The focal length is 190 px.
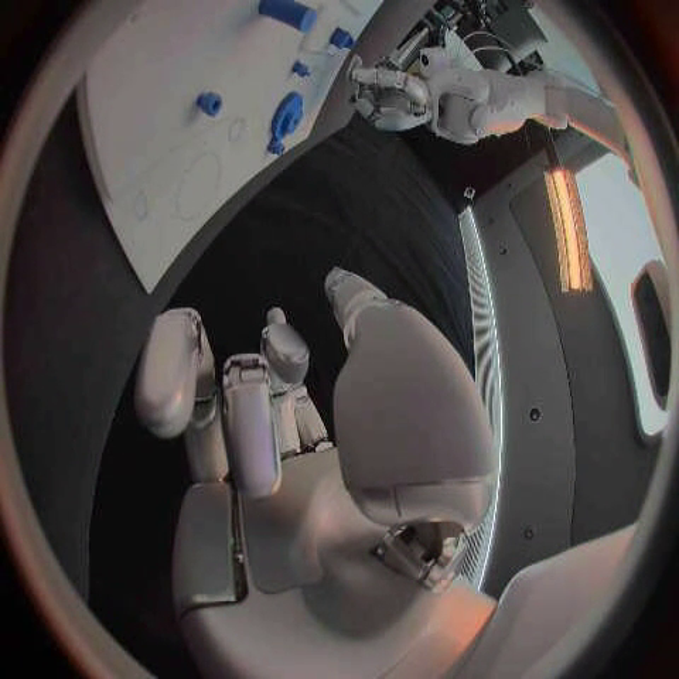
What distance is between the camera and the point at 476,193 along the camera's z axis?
2.217 metres

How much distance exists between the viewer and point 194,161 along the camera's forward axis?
112mm

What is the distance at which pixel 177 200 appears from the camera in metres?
0.123

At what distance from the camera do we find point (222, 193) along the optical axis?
0.636ft

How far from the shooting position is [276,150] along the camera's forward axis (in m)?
0.222

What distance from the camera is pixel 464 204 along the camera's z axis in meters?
2.368

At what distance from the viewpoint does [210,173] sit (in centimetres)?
14.6

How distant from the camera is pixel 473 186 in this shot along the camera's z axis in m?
2.167

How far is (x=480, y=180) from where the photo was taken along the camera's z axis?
6.807 feet
